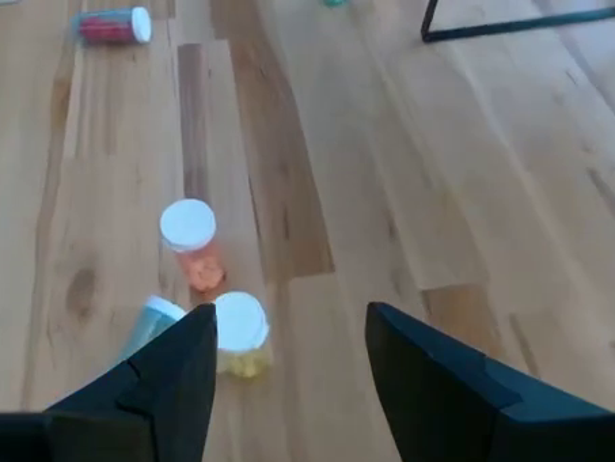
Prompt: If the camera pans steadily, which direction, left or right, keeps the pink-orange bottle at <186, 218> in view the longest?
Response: Left.

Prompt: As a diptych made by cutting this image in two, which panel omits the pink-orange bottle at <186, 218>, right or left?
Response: Right.

